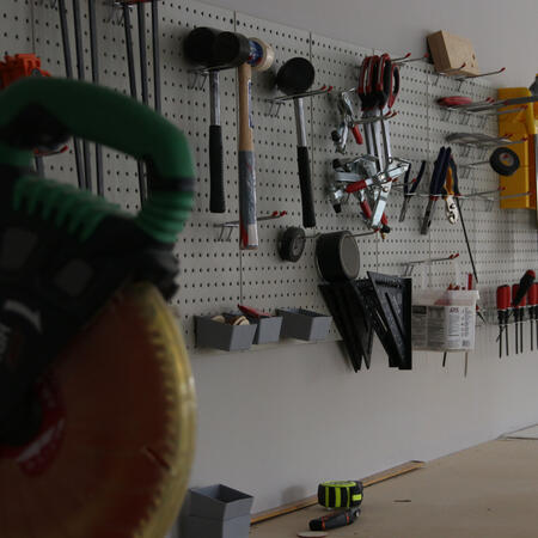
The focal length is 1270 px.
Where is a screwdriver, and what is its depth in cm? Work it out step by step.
Position in the image: (521, 297)
Opposite edges: (521, 352), (529, 269)
Span in pixels = sqrt((529 - 521)**2 + (352 - 269)**2) = 83 px
Actual span ~ 18.7 cm
Depth = focal length * actual span / span in pixels = 1270 * 18.7 / 83 = 286.1 cm
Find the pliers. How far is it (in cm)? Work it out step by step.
Position in the image: (435, 187)
Opposite edges: (423, 234), (446, 147)
Span in pixels = sqrt((446 - 423)**2 + (234 - 147)**2) = 90 px
Actual span ~ 18.8 cm
Depth = focal length * actual span / span in pixels = 1270 * 18.8 / 90 = 265.3 cm
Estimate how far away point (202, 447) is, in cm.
214.6
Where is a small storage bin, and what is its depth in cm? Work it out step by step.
Position in the image: (222, 335)
Opposite edges: (196, 331), (252, 340)
Span in pixels = sqrt((252 - 196)**2 + (340 - 331)**2) = 57 px
Actual span ~ 9.4 cm
Depth = focal length * actual span / span in pixels = 1270 * 9.4 / 57 = 209.4 cm
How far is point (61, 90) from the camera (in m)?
1.26
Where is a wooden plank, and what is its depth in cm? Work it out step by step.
Position in the image: (315, 497)
Opposite edges: (251, 520), (423, 462)
Span in pixels = sqrt((423 - 251)**2 + (520 - 462)**2) = 182 px
Actual span ~ 35.4 cm
Depth = focal length * actual span / span in pixels = 1270 * 35.4 / 182 = 247.0 cm
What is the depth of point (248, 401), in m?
2.23
